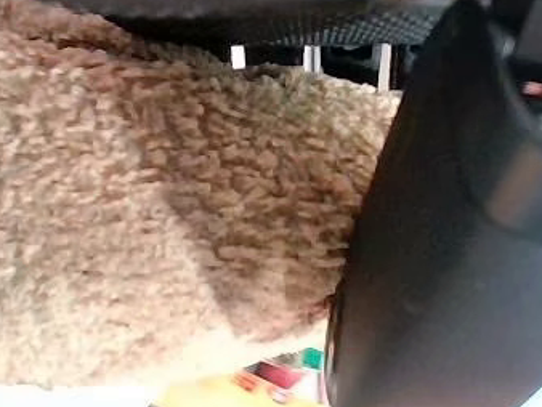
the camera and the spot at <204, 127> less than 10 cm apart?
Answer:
yes
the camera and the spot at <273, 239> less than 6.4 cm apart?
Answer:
no
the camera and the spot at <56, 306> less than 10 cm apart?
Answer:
yes
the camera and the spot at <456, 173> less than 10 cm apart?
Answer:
yes
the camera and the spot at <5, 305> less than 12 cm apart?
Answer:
yes
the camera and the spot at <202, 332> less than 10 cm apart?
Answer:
yes
